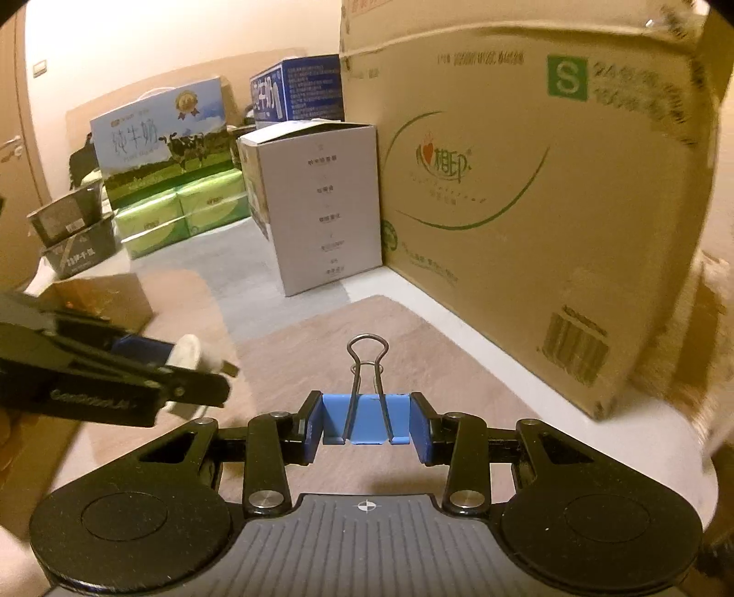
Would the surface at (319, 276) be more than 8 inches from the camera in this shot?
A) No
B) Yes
B
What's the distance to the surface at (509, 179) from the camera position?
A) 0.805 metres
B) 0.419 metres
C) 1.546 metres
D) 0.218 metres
D
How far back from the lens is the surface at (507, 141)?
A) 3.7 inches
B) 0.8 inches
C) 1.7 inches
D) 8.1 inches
D
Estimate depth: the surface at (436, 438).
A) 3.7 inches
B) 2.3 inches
A
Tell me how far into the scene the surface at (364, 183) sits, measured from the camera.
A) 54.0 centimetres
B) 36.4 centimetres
B
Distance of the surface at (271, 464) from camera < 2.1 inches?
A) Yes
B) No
B
